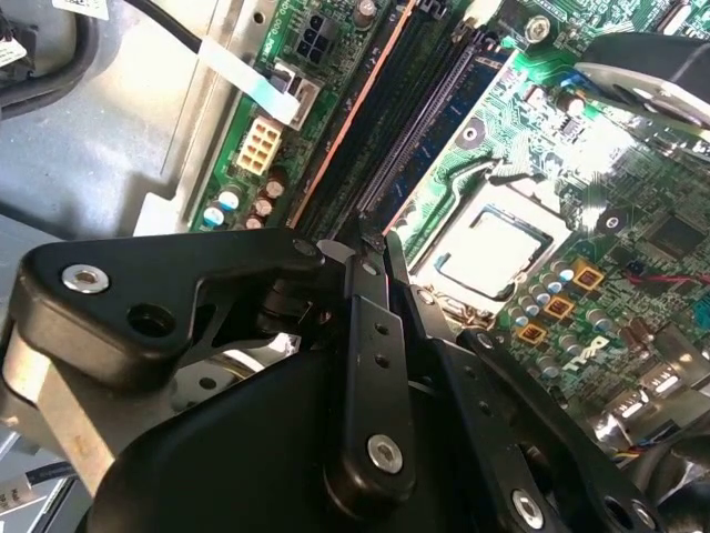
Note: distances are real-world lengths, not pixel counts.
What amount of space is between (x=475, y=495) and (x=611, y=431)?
22.2cm

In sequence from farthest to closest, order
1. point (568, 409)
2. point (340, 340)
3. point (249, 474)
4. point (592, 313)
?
point (568, 409) → point (592, 313) → point (340, 340) → point (249, 474)

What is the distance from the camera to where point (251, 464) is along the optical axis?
60mm

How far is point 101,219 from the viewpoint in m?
0.203

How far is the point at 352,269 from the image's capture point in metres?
0.120

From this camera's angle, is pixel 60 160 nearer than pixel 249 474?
No

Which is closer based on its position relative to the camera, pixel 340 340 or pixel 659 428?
pixel 340 340

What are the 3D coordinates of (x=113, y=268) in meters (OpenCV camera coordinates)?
(-0.042, 0.000, 0.076)

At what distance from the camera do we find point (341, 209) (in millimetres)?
176

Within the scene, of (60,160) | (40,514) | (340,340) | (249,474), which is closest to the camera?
(249,474)

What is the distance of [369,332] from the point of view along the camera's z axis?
0.299 feet

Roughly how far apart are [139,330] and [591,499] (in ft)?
0.267

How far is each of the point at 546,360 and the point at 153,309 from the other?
0.682ft

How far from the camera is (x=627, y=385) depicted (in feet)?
0.777

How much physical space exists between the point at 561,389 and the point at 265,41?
0.223 metres

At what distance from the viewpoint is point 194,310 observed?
76mm

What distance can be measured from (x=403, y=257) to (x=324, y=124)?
5.8 cm

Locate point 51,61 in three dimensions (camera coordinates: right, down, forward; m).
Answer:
(-0.115, -0.077, 0.165)

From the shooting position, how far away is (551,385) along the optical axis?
23.7 cm

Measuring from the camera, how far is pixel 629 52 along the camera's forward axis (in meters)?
0.108

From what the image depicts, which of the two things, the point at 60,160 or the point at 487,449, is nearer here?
the point at 487,449

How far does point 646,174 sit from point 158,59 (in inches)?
7.78

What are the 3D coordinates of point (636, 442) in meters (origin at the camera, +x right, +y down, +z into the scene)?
(0.140, 0.087, 0.215)
